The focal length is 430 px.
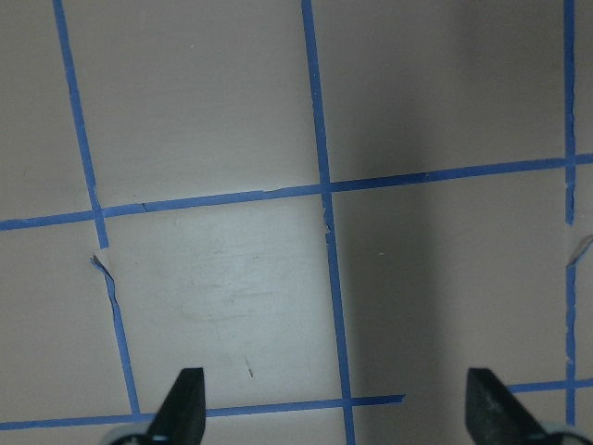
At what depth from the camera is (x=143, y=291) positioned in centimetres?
46.6

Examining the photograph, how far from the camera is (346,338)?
465 mm

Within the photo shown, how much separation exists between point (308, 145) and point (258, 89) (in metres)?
0.073

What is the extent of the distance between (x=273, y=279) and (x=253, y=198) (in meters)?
0.089

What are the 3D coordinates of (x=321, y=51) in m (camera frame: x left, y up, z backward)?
(-0.021, 0.164, -0.412)

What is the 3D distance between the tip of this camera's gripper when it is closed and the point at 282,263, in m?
0.295

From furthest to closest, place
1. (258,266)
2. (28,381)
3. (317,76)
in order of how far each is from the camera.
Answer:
(28,381) → (258,266) → (317,76)

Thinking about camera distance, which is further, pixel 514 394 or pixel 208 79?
pixel 514 394

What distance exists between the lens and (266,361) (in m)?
0.475

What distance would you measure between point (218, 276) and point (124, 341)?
13.3cm

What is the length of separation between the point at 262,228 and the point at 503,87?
273 mm

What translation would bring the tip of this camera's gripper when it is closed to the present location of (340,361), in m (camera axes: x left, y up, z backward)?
(-0.032, -0.094, -0.310)

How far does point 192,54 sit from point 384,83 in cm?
19.0

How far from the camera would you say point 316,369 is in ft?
1.554

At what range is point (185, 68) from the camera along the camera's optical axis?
1.380 ft

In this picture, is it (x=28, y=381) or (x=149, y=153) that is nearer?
(x=149, y=153)

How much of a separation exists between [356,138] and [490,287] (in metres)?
0.209

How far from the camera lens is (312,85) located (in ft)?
1.372

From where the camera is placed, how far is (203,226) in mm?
450

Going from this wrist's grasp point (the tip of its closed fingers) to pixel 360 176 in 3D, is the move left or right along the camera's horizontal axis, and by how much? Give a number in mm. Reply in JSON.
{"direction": "right", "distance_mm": 49}

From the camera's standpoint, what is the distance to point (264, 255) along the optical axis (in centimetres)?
45.3

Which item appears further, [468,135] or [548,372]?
[548,372]

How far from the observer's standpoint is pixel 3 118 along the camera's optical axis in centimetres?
43.8

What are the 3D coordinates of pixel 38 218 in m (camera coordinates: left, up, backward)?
(0.280, 0.004, -0.457)

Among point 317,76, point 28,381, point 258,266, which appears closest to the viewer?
point 317,76

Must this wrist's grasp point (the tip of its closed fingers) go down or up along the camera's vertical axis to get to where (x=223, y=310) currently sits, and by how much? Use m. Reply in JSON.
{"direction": "down", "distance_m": 0.038}

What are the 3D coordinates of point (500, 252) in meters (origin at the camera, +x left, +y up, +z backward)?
(-0.205, -0.032, -0.439)
